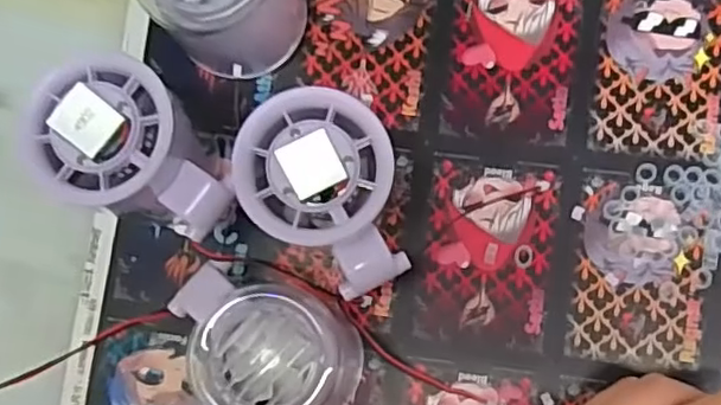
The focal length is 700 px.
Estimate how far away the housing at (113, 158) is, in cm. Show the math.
Edge pixels: (78, 61), (200, 241)
Actual size ~ 8.9 cm
Size in pixels = sqrt((200 - 78)**2 + (241 - 61)**2) = 217 px
Depth = focal length * actual size / size in pixels = 700 * 8.9 / 217 = 28.7 cm
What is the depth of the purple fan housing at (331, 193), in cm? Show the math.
Edge pixels: (344, 92), (344, 299)
Actual size ~ 8.5 cm
Size in pixels = 299 - 92 = 207 px
Depth = focal length * actual size / size in pixels = 700 * 8.5 / 207 = 28.7 cm
